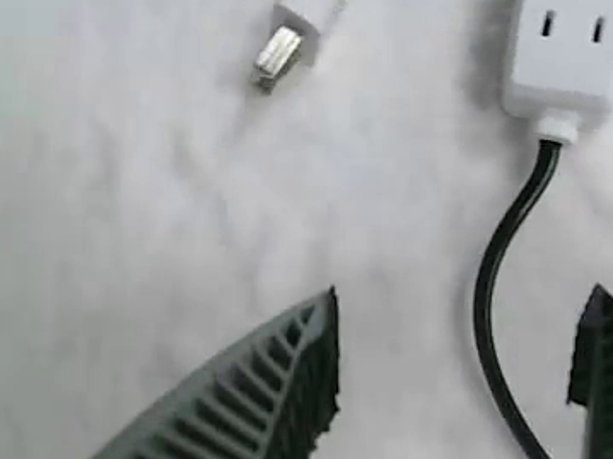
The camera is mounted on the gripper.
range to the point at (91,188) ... 18.9 centimeters
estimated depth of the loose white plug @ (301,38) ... 17.1 centimeters
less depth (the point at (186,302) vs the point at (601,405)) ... The point at (601,405)
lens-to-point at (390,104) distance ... 17.7 centimeters
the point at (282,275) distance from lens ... 17.5 centimeters
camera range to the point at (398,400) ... 16.4 centimeters
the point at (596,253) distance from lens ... 16.1 centimeters
